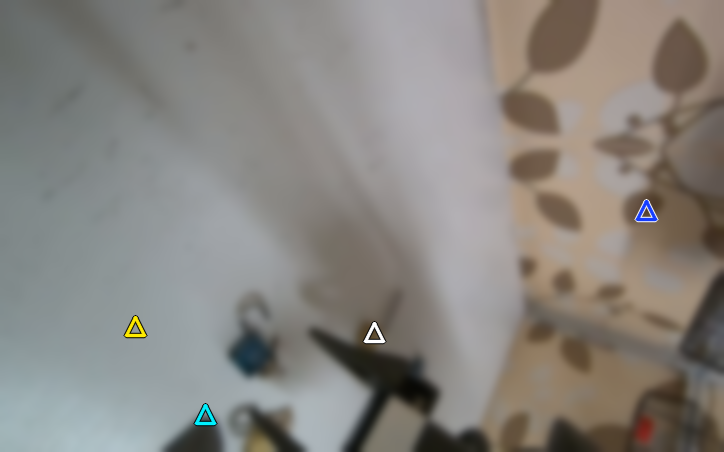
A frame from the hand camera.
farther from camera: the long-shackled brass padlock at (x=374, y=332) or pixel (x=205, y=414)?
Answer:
The long-shackled brass padlock at (x=374, y=332) lies farther out.
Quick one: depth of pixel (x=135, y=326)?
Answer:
It's 0.200 m away.
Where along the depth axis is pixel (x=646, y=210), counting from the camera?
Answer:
I'd say 0.535 m.
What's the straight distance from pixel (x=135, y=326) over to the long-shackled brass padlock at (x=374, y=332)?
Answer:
approx 0.226 m
